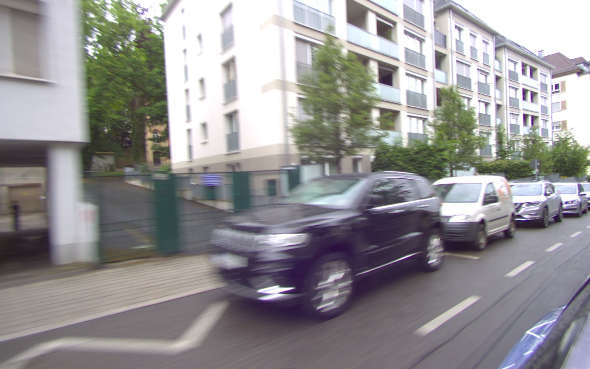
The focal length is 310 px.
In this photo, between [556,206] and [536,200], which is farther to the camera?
[556,206]

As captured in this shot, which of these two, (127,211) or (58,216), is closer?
(127,211)

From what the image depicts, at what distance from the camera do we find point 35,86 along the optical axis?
23.4 ft

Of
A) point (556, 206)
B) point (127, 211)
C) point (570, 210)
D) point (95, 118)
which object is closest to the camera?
point (127, 211)

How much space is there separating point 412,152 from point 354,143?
531cm

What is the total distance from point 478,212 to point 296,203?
4.99 meters

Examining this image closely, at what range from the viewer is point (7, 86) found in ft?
22.3

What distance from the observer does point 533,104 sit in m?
35.8

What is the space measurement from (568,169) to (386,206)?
3986 centimetres

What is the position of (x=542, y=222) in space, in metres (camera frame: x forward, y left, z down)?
(10.98, -9.05, 1.44)

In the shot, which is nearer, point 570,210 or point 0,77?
point 0,77

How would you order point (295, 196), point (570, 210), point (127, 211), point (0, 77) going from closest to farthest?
point (295, 196), point (127, 211), point (0, 77), point (570, 210)

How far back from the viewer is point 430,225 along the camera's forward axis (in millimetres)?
5984

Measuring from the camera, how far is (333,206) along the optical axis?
426cm

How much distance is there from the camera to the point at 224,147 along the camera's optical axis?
704 inches

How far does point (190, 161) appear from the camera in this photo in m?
22.2

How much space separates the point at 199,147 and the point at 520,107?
1349 inches

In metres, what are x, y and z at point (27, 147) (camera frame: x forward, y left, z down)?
(9.06, 7.84, -0.95)

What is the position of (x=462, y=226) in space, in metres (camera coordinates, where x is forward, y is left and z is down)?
(6.95, -3.90, 1.01)

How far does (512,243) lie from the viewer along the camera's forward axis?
7947 mm

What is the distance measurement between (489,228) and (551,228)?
5.25 m

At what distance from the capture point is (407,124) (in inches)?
804

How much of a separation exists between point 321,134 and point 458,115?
995cm
